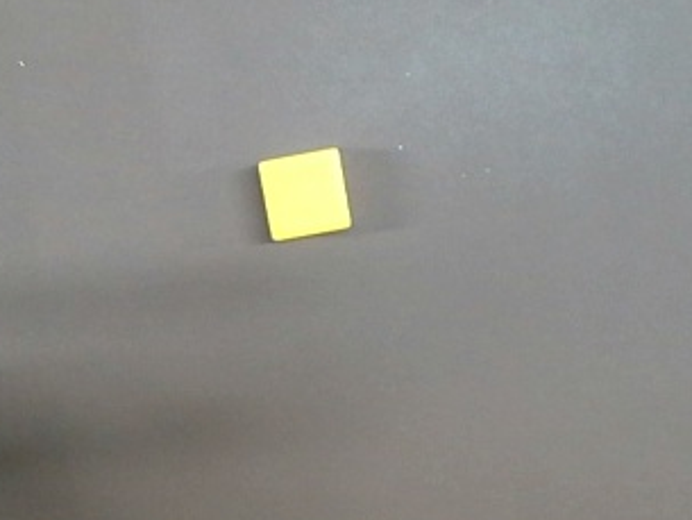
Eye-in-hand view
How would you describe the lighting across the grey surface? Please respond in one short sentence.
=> The lighting is uneven, with a brighter area at the upper right and a darker shadow at the lower left.
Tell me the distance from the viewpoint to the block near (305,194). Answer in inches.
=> 21.4 in.
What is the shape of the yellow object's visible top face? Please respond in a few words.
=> A square with slightly rounded corners
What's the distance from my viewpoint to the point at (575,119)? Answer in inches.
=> 22.8 in.
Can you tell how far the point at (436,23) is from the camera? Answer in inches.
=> 22.6 in.
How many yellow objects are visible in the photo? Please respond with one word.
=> One
